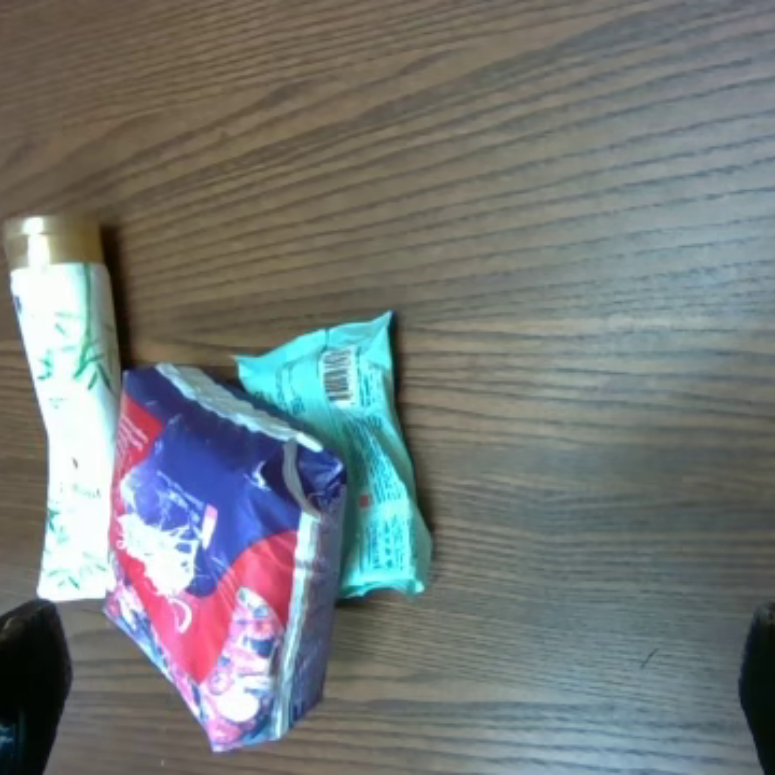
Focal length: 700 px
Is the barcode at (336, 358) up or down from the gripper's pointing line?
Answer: down
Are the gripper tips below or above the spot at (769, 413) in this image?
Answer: below
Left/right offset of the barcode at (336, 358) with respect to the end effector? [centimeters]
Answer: left 3.0 cm
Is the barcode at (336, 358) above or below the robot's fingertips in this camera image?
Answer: above
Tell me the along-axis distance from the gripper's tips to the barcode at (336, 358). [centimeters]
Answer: 21.6 cm
